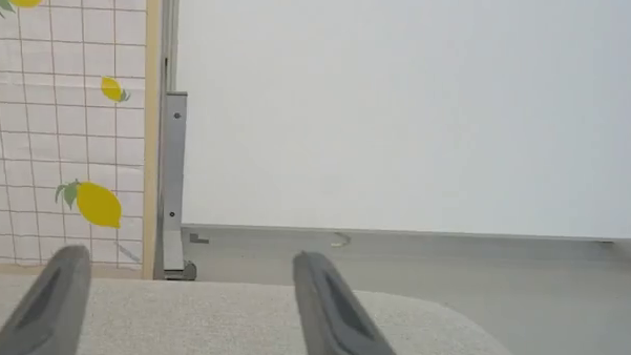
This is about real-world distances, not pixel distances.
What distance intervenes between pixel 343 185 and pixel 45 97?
25.34 inches

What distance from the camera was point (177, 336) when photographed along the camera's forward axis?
357 mm

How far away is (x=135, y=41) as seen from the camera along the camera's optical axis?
78.4 cm

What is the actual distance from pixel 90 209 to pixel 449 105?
738 mm

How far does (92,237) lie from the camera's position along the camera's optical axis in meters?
0.885

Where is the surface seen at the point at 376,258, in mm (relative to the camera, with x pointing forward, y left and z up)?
(1271, -137, -191)

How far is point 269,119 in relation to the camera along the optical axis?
107.2 cm

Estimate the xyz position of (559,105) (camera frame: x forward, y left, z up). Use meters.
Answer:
(1.205, -0.474, 0.140)

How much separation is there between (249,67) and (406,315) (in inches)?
26.92

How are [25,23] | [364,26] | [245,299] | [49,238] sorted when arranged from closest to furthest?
[245,299] < [25,23] < [49,238] < [364,26]

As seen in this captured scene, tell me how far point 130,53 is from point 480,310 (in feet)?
2.763

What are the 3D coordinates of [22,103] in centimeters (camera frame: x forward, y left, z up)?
(77.1, 47.0, 12.6)

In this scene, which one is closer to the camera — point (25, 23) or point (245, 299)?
point (245, 299)

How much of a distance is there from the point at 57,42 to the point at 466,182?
0.883m

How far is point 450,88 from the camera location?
1.138 m

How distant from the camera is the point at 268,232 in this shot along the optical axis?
123.7cm

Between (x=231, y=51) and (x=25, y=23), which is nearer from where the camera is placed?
(x=25, y=23)

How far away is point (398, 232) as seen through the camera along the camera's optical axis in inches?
49.21

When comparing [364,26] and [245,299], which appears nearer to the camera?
[245,299]

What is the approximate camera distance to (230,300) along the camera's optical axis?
0.421 metres

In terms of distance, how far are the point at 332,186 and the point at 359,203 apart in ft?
0.250

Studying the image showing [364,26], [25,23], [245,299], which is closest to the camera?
[245,299]

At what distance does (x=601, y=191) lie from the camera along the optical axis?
131.0 cm
